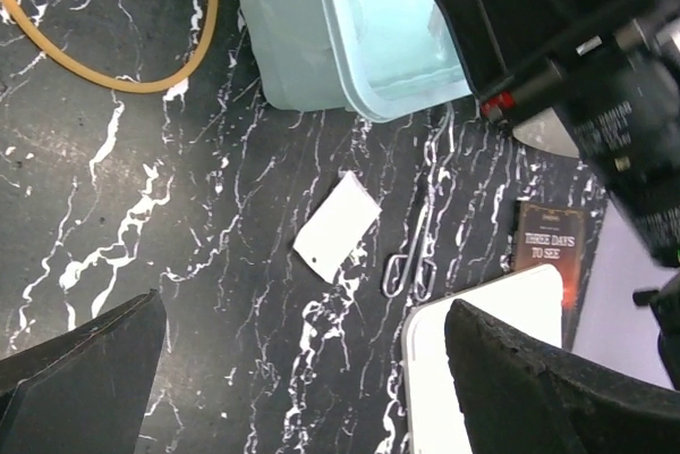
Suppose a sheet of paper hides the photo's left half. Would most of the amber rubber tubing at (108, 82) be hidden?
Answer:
yes
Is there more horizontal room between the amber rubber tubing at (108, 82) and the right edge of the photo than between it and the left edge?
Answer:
yes
